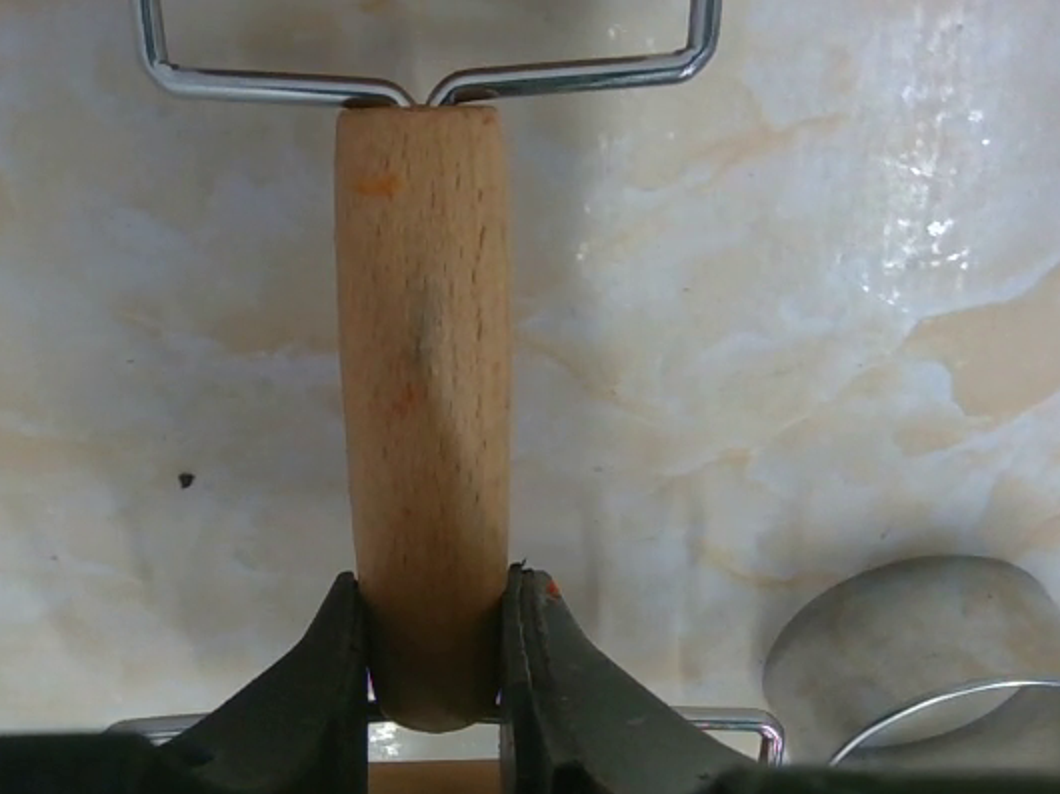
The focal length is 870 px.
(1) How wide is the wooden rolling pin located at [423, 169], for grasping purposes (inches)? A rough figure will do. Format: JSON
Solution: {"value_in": 1}
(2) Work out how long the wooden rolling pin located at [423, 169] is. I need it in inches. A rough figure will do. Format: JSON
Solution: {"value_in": 3}
